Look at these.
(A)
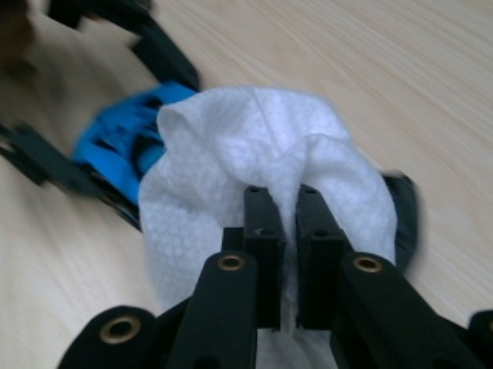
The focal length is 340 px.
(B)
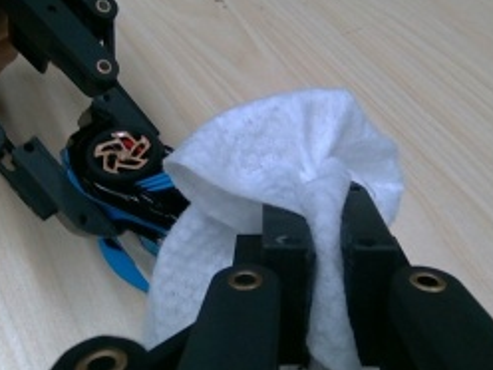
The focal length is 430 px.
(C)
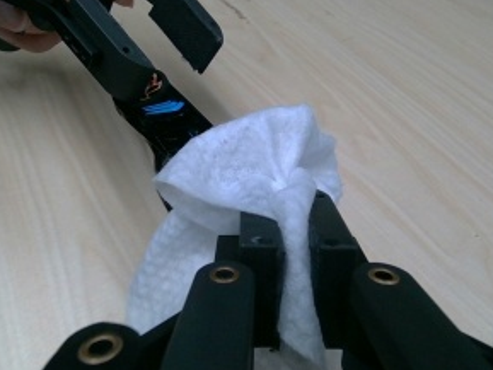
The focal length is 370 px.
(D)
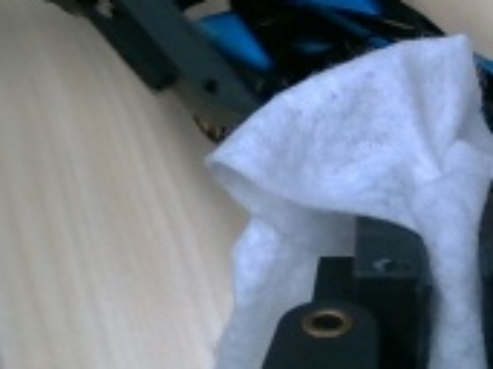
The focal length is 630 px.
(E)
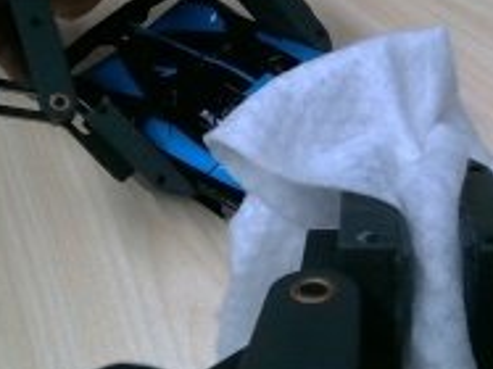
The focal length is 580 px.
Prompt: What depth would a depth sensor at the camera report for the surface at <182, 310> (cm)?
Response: 18.0

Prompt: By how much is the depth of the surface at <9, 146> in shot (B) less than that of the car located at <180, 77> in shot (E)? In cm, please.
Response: 7.3

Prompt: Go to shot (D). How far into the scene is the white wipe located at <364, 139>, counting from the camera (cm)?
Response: 9.4

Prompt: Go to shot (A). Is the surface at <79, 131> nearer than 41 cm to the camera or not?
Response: yes

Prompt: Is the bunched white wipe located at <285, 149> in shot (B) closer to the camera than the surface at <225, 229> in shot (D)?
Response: yes

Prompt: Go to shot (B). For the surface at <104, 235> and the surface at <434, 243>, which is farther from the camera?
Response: surface at <434, 243>

